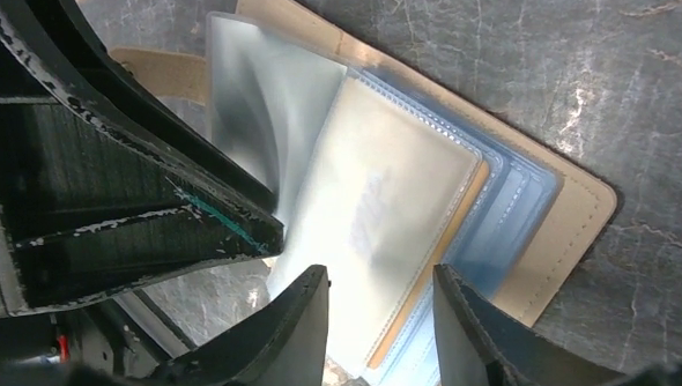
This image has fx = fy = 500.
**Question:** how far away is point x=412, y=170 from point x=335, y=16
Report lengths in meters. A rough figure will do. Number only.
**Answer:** 0.06

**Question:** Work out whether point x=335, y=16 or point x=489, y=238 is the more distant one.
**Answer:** point x=335, y=16

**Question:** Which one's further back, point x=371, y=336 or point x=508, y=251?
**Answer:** point x=371, y=336

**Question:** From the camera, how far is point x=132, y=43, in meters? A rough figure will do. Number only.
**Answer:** 0.28

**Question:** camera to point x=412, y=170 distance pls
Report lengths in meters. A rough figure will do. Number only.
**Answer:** 0.15

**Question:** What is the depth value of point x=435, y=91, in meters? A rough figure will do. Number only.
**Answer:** 0.15

